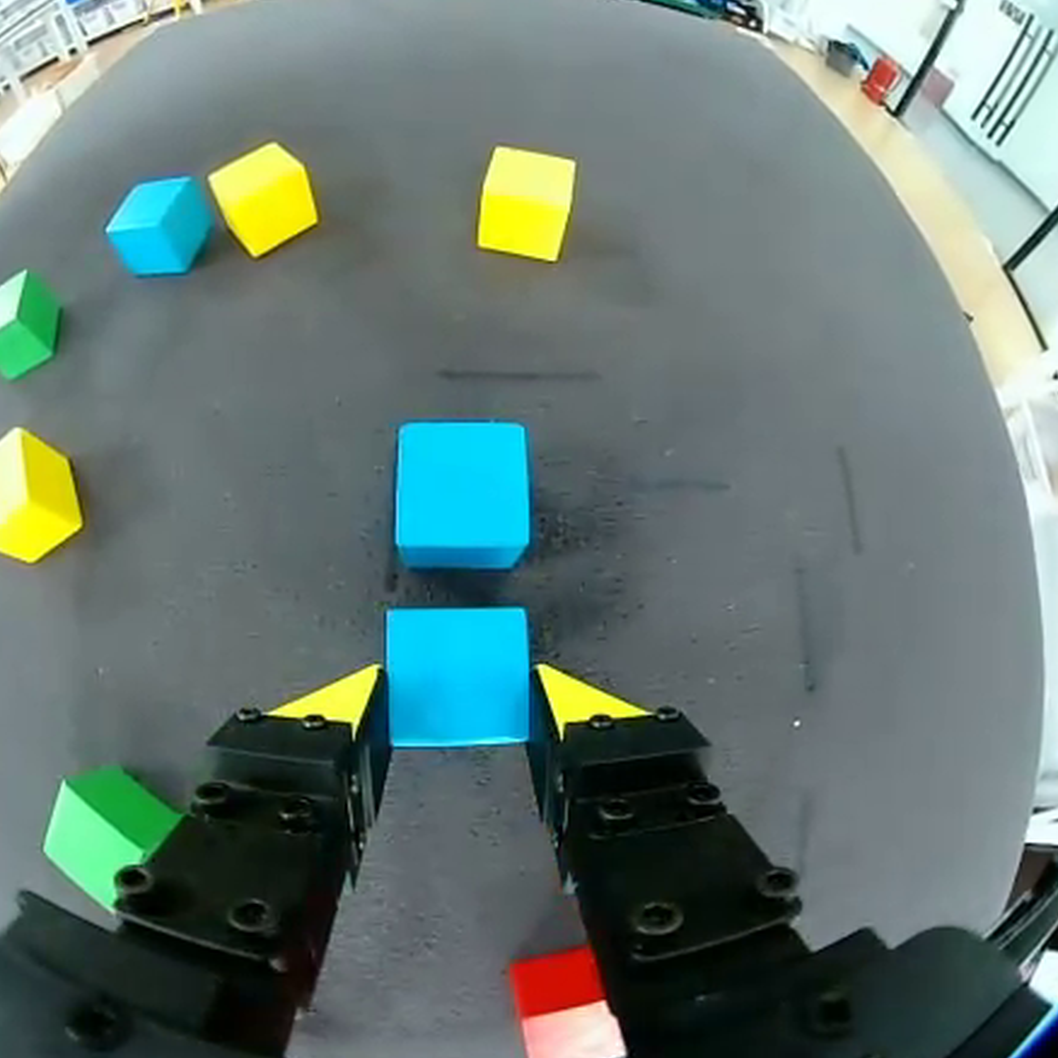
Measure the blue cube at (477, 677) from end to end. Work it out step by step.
Actual size ≈ 3.0 cm
Edge pixels: (387, 679), (530, 676)
Size in pixels = √((530 - 387)² + (679 - 676)²) = 143 px
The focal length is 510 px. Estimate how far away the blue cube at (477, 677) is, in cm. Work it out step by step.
Depth = focal length × actual size / size in pixels = 510 × 3.0 / 143 = 10.7 cm
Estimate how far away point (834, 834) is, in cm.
11.3
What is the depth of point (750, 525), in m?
0.15
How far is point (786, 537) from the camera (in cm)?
14.7
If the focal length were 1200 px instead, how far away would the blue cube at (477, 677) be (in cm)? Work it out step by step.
Depth = focal length × actual size / size in pixels = 1200 × 3.0 / 143 = 25.2 cm
